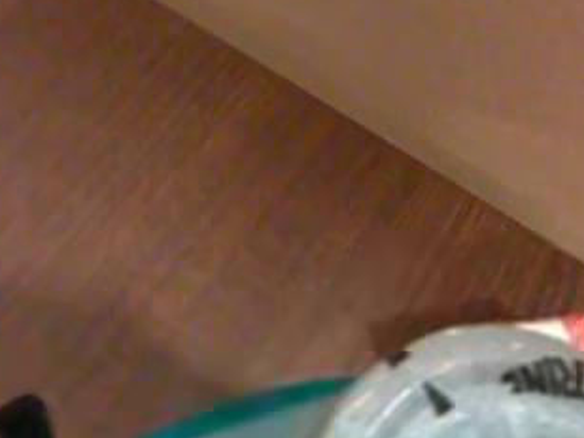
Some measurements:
From the camera, the point at 129,10 is more distant than the point at 127,399 by 64mm.
Of the pair the point at 522,55 and the point at 448,172, the one farther out is the point at 448,172.
Between the point at 460,101 and the point at 535,0, the lens is nearest to the point at 535,0.
The depth of the point at 50,204 is 232mm.
